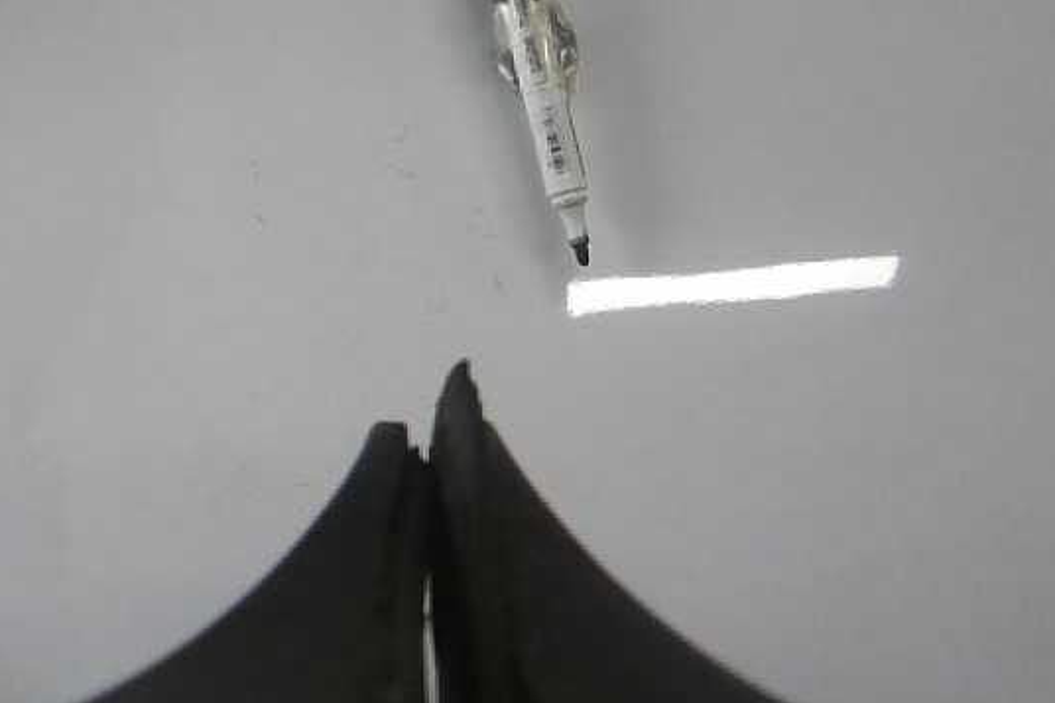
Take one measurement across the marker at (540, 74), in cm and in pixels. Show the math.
Physical span ≈ 2.6 cm
Edges: (506, 80), (576, 69)
Span in pixels = √((576 − 506)² + (80 − 69)²) = 71 px
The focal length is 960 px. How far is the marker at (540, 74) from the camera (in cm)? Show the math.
Distance from the camera = focal length × physical span / span in pixels = 960 × 2.6 / 71 = 35.2 cm
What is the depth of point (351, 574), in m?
0.08
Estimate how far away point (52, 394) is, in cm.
35.9
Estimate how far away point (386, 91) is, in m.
0.36
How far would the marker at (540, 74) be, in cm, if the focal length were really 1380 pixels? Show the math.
Distance from the camera = focal length × physical span / span in pixels = 1380 × 2.6 / 71 = 50.5 cm
